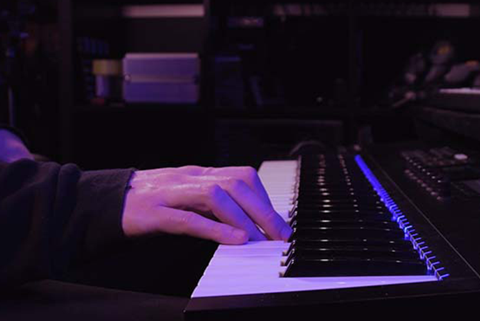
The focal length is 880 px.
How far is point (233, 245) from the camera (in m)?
0.705
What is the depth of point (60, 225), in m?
0.707
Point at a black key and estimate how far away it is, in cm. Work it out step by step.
Position in the image: (354, 267)
Endpoints: (287, 267), (426, 267)
Apparent size = 426 − 287 = 139 px
Real size ≈ 9.7 cm
Distance = focal length × real size ÷ apparent size = 880 × 9.7 ÷ 139 = 61.4 cm
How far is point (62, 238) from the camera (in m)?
0.703
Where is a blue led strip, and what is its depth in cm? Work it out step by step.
Position in the image: (404, 223)
Endpoints: (356, 156), (442, 278)
Apparent size = √((442 − 356)² + (278 − 156)²) = 149 px
Real size ≈ 11.8 cm
Distance = focal length × real size ÷ apparent size = 880 × 11.8 ÷ 149 = 69.7 cm
